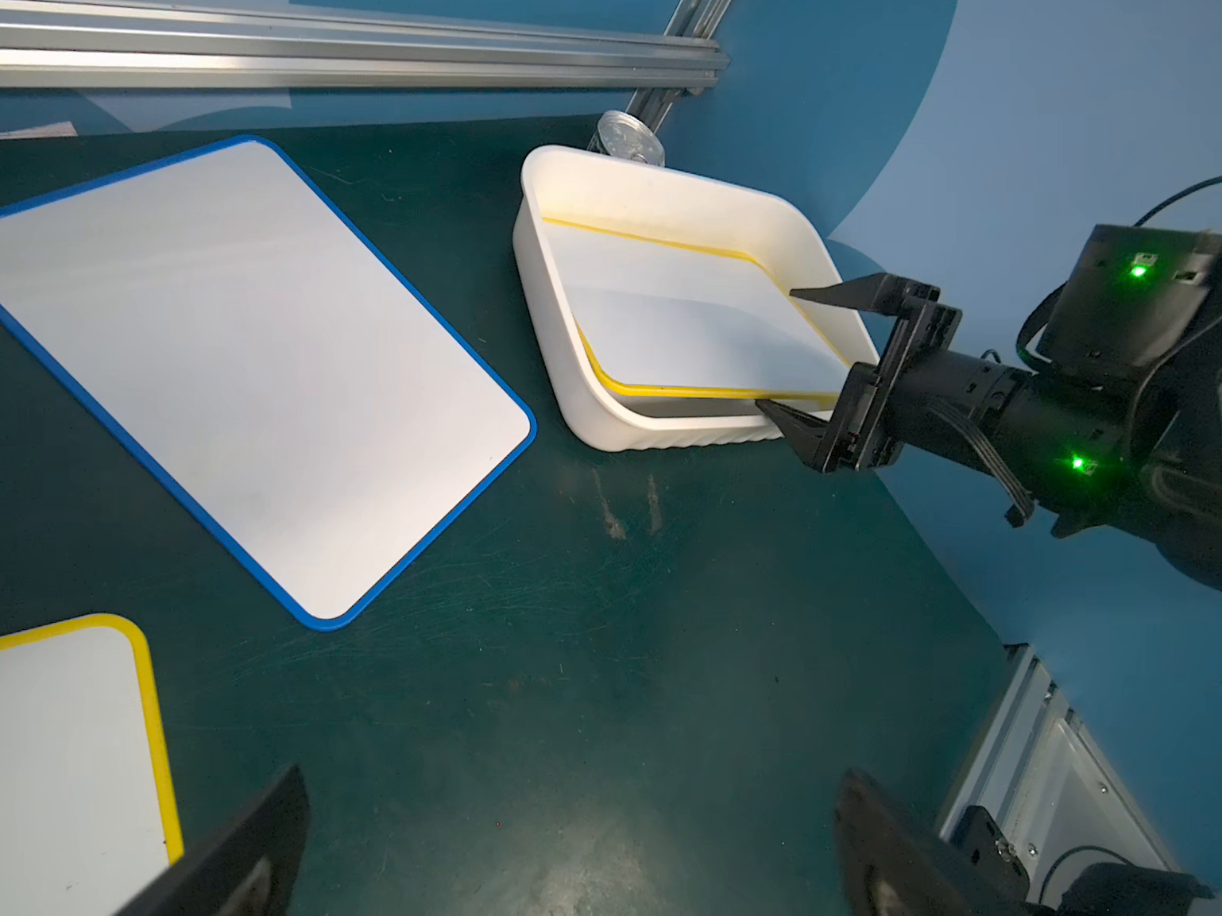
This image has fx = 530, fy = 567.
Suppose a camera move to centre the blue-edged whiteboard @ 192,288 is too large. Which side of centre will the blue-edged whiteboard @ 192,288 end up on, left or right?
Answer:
right
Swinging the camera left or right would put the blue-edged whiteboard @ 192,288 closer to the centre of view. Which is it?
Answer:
left
